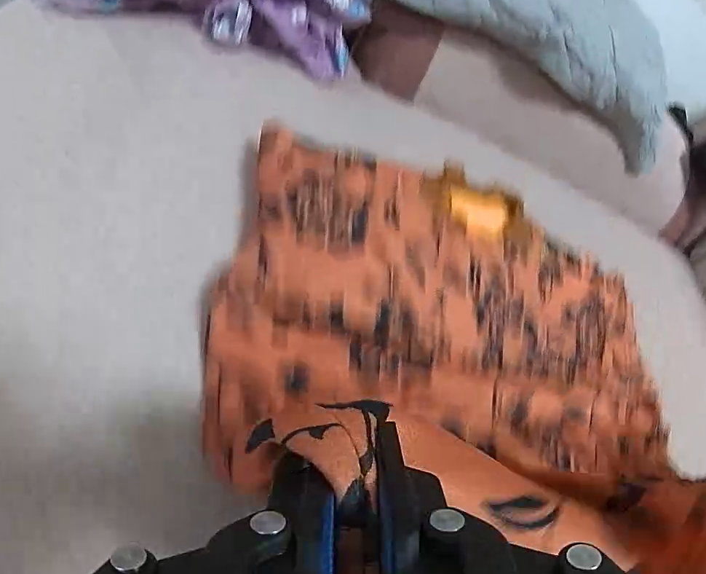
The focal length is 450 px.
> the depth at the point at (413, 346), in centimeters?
29.1 centimeters.
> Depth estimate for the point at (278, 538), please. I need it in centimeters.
6.8 centimeters.
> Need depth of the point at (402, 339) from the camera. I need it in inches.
11.4 inches.
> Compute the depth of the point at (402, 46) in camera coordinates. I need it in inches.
21.0 inches.
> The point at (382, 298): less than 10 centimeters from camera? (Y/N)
N.
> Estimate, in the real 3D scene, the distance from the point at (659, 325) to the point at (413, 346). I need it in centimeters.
45.5 centimeters.
